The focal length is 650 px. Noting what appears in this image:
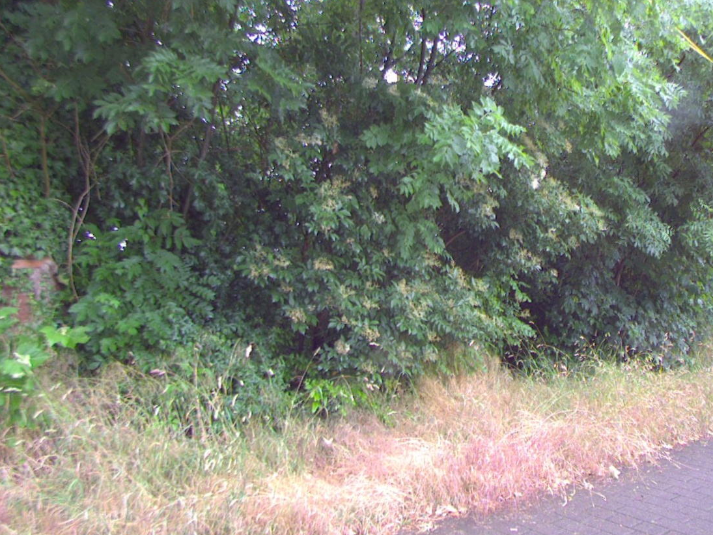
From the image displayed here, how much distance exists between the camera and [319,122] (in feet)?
14.9

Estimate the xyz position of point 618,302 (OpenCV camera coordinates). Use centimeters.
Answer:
(349, 44, 835)

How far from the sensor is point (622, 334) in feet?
27.4

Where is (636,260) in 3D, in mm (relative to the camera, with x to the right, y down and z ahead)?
(3941, -91, 8811)

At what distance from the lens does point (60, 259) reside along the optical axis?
4407mm

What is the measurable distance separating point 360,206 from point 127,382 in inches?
78.2

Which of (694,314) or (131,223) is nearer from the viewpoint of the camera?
(131,223)

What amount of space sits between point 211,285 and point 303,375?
3.64ft

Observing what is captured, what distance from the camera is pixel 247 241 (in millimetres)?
4845

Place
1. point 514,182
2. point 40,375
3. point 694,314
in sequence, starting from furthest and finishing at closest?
point 694,314 → point 514,182 → point 40,375

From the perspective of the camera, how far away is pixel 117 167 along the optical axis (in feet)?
14.0

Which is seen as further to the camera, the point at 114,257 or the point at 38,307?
the point at 114,257

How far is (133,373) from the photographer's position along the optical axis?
4.43 meters

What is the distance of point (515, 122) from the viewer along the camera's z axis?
3420 millimetres

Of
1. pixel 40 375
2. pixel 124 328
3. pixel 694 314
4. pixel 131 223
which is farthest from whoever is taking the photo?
pixel 694 314

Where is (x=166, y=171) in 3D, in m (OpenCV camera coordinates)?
(-1.33, -0.65, 4.72)

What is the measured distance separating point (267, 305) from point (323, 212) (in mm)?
1387

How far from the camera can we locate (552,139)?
5.71 m

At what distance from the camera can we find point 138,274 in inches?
176

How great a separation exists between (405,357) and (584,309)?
3.83 metres

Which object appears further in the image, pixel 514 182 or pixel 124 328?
pixel 514 182

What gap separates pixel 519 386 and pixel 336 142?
3.42 meters

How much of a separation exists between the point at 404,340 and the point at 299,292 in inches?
40.9
